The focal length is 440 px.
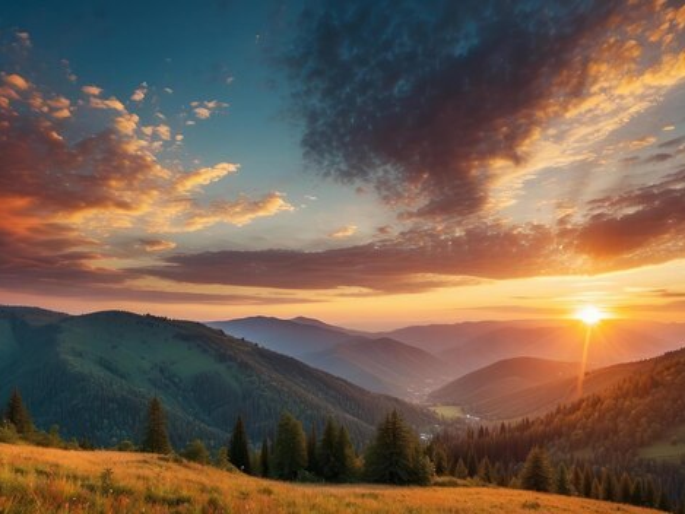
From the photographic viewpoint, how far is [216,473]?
29.4 meters

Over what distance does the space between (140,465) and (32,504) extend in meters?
20.1

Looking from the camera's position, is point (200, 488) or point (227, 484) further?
point (227, 484)

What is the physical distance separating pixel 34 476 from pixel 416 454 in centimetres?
5455

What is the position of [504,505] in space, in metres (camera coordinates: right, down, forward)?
(10.36, 16.03, 28.05)

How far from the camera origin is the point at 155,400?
77.5m

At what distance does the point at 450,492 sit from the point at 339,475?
3326 centimetres

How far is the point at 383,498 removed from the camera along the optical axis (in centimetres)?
2429

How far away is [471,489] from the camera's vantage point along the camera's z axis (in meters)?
44.5

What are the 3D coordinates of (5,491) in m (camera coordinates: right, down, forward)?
(-6.86, 4.80, 8.84)

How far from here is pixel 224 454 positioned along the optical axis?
68094mm

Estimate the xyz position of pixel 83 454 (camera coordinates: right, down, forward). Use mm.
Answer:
(-17723, 13691, 29858)

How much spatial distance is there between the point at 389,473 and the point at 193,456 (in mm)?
29578

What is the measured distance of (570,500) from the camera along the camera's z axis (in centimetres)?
4049

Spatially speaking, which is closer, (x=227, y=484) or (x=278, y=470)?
(x=227, y=484)

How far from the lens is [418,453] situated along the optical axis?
58634 mm

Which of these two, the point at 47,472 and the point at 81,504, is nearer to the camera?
the point at 81,504

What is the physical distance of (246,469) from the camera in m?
79.4

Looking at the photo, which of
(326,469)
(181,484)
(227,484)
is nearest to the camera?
(181,484)

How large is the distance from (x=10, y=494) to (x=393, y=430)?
57471 millimetres

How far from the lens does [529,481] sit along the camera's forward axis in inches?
3140

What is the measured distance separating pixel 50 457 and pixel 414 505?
58.1ft

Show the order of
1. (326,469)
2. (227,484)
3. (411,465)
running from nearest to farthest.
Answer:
(227,484) → (411,465) → (326,469)
